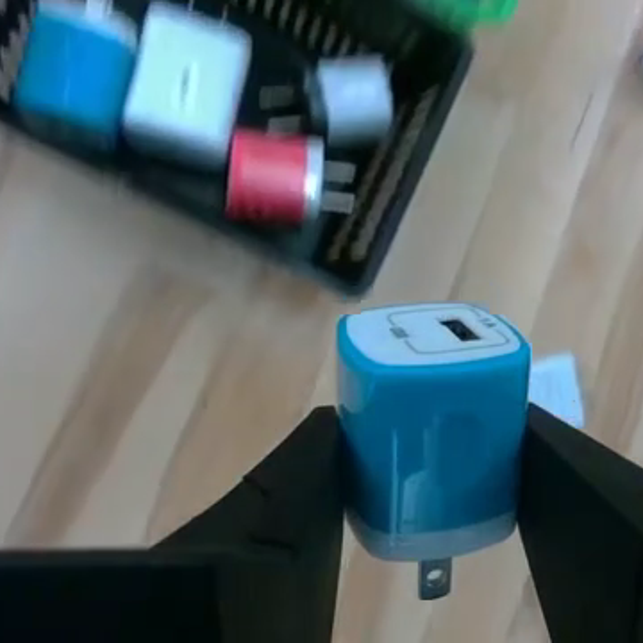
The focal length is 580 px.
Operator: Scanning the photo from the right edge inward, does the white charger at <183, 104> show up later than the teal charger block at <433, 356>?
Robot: yes
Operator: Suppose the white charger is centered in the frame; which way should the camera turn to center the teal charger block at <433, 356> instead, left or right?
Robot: right
